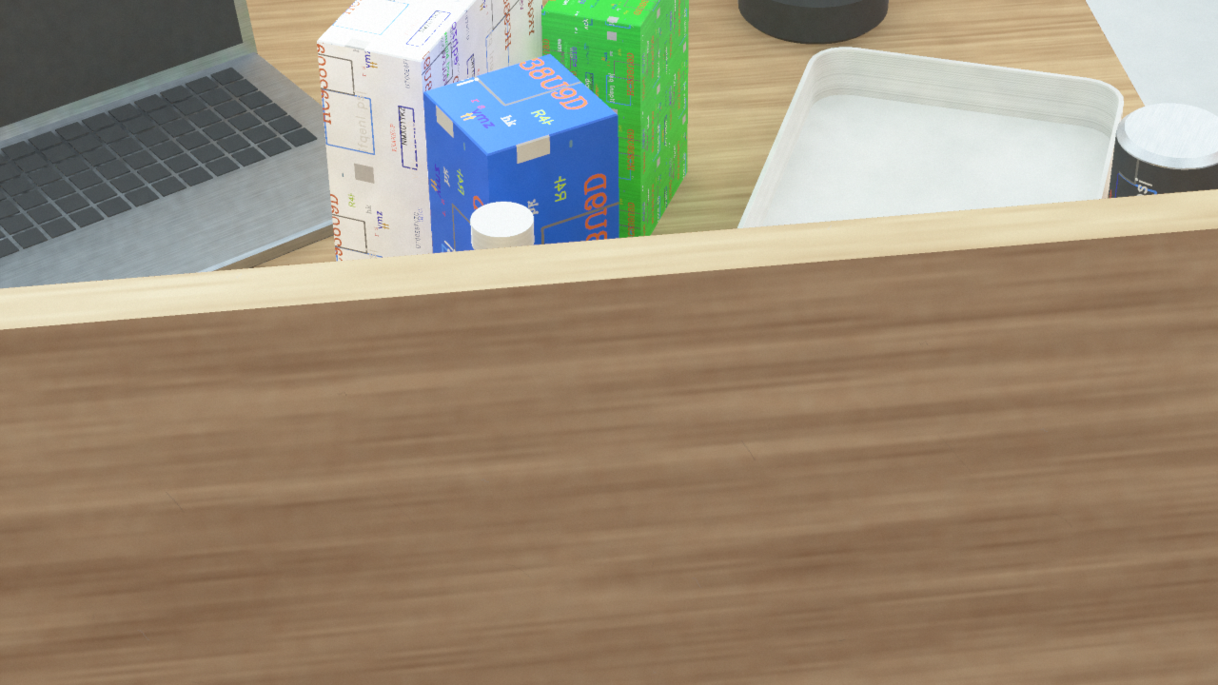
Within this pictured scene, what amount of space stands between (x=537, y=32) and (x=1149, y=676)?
0.74 metres

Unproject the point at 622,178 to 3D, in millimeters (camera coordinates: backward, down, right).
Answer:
(-1555, -98, 8)

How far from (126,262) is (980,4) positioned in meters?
0.64

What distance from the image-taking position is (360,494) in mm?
777

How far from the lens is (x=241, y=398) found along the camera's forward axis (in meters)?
0.75

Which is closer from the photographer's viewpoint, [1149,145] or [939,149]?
[1149,145]

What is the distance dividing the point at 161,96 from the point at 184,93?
0.01 metres

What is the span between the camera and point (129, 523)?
2.534ft

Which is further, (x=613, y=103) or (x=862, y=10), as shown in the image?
(x=862, y=10)

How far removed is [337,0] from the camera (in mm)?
1837

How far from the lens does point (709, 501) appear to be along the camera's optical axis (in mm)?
797

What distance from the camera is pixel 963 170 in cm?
164.7

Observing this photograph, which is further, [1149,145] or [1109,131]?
[1109,131]

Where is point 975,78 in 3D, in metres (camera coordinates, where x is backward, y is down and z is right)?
(-1.689, -0.171, 0.238)

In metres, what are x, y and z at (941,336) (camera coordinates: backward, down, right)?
(-0.770, -0.002, 0.098)

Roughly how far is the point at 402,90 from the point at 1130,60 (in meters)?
1.97

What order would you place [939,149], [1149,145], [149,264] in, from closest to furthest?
[1149,145] < [149,264] < [939,149]

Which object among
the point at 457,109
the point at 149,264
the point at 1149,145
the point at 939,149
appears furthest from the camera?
the point at 939,149

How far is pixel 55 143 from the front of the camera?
1.67m

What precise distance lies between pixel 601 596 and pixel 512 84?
55.7 centimetres

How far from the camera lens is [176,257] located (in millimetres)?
1563

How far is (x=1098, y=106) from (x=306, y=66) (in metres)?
0.53

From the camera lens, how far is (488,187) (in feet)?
4.22
